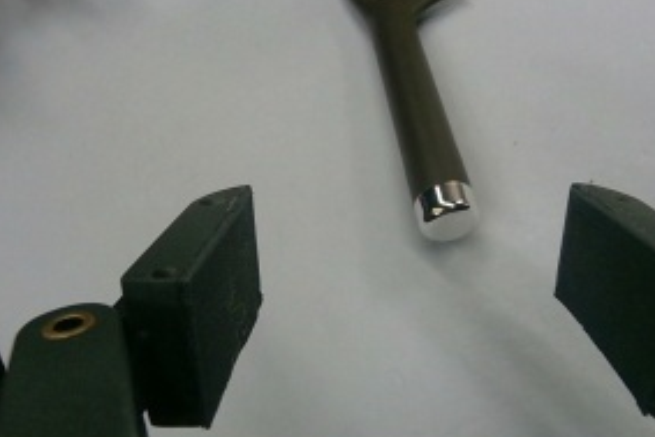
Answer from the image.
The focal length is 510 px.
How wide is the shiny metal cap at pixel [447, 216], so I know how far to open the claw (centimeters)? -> Around 1.8 centimeters, I'd say.
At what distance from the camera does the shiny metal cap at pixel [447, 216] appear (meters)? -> About 0.148 meters.
